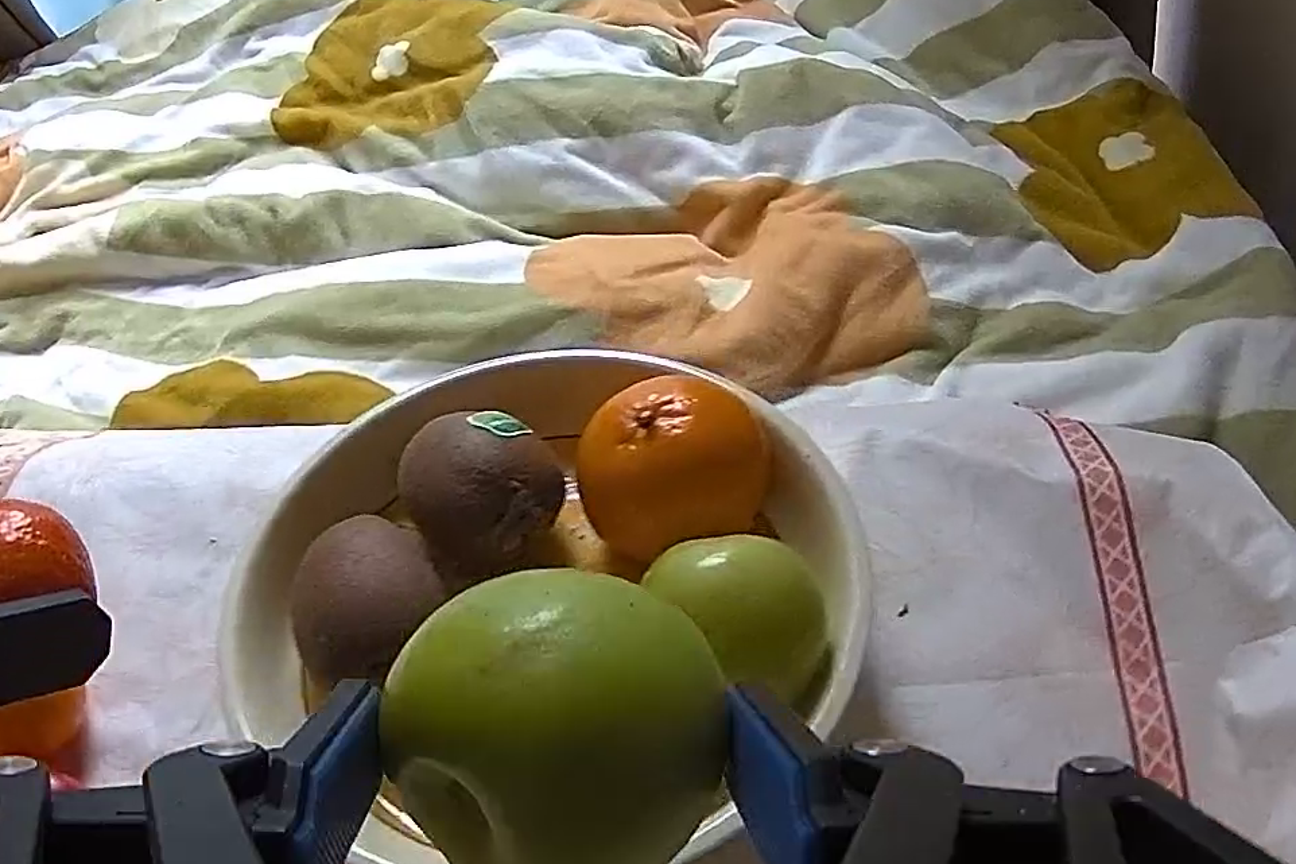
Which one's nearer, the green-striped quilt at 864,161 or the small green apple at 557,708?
The small green apple
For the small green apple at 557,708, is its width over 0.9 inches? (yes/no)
Yes
